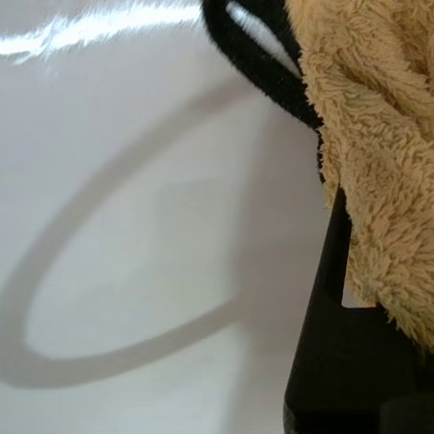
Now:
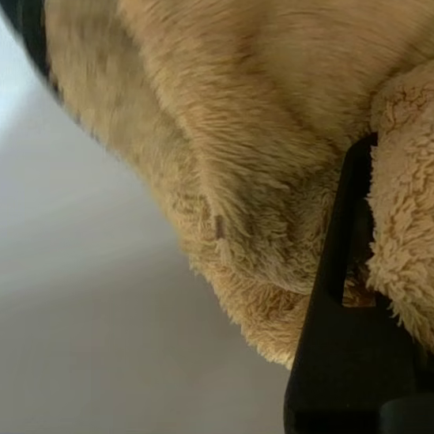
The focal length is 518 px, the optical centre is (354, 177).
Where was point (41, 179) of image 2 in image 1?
out of view
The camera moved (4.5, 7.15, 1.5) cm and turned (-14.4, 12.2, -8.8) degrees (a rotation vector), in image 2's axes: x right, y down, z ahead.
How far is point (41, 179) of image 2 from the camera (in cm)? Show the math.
Same point in image 1: out of view, so can't triangulate
Depth by eye: about 17.5 cm
